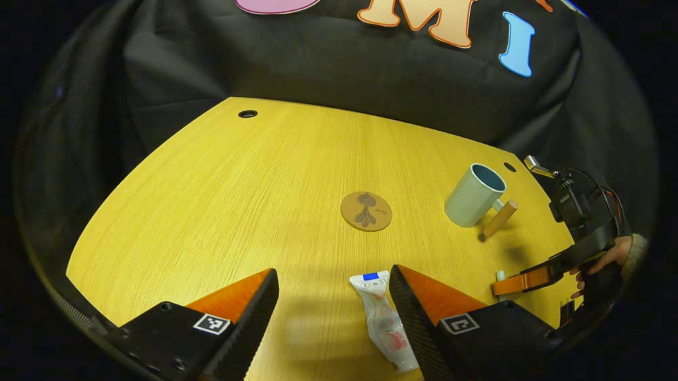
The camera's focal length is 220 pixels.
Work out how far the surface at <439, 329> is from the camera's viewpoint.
The camera is 2.7 inches from the surface at <439, 329>.

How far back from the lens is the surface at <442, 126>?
The camera is 25.9 inches from the surface at <442, 126>.

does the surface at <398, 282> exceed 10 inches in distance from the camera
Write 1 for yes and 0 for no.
0

